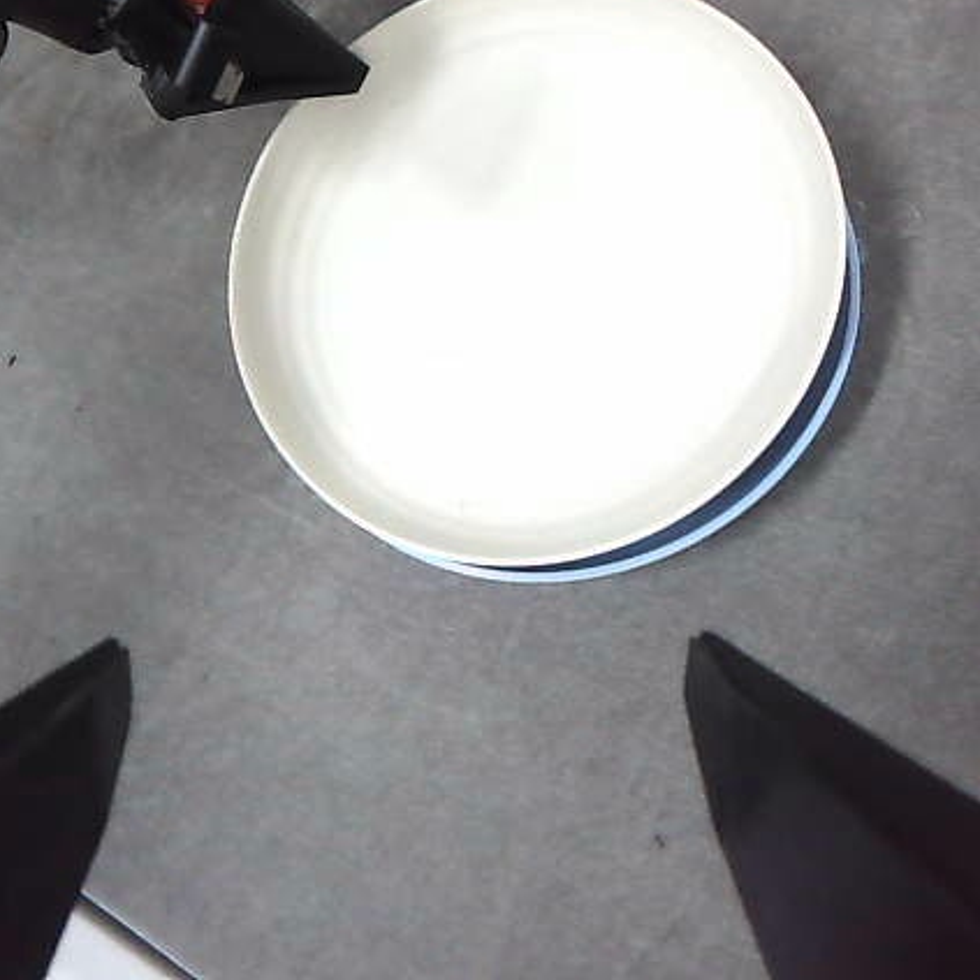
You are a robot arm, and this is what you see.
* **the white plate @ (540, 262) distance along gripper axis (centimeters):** 27.2
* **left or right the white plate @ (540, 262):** right
